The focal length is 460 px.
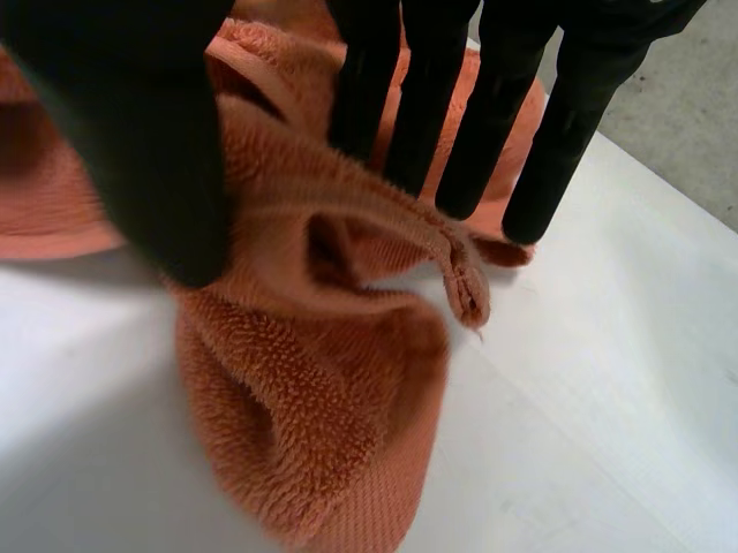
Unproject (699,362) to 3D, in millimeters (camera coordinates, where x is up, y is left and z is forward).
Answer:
(-55, -205, 276)

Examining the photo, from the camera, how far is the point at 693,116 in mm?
550

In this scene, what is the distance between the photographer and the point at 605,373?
228 mm

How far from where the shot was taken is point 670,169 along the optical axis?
58.3 centimetres

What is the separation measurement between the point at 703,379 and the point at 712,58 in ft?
1.489

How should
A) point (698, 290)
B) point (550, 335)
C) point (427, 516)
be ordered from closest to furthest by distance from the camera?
point (427, 516) → point (550, 335) → point (698, 290)

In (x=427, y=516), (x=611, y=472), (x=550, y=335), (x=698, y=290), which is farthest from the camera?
(x=698, y=290)

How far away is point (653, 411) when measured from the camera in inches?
8.76

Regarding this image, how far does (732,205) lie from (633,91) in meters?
0.188

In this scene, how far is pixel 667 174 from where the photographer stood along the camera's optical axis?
1.930 feet

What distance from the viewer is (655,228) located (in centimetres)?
42.4

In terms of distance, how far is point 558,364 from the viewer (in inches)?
8.55

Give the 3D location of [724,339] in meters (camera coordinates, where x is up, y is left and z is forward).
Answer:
(-0.047, -0.251, 0.314)

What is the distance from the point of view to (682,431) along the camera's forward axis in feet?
0.728

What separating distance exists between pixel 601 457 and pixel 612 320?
0.103 metres

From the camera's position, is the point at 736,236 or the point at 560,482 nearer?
the point at 560,482

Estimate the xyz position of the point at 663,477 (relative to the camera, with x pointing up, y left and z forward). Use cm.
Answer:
(-9.0, -13.1, 19.7)

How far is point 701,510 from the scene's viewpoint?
0.632 feet

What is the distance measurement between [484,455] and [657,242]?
1.066ft

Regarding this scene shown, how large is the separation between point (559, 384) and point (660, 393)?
7.2cm

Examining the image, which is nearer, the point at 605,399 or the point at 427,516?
the point at 427,516

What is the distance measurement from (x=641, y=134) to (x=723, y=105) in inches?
3.37

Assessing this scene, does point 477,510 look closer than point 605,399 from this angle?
Yes
